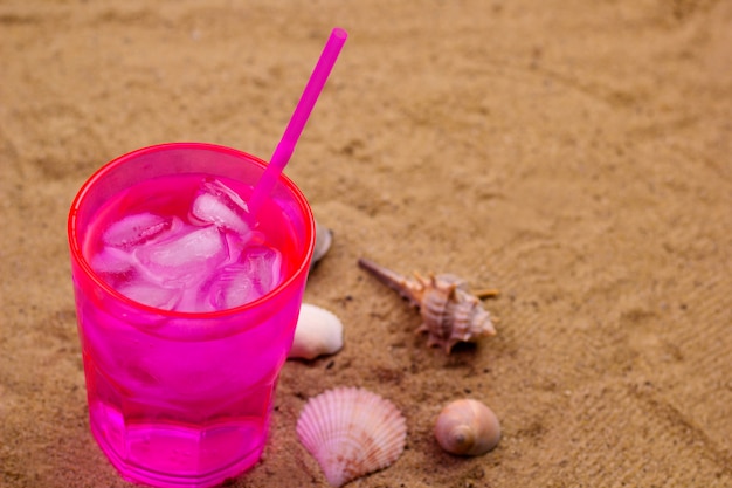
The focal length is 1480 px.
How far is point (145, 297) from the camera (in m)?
0.55
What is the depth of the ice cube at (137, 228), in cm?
56.6
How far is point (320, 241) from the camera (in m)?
0.70
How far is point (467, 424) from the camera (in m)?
0.63
